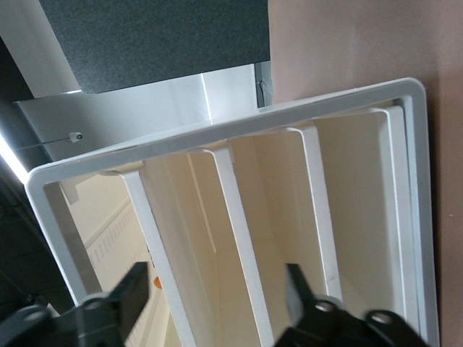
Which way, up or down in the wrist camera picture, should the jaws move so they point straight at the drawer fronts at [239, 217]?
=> up
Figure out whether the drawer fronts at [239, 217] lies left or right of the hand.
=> right
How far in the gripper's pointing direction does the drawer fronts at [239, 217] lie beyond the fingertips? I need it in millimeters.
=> 56
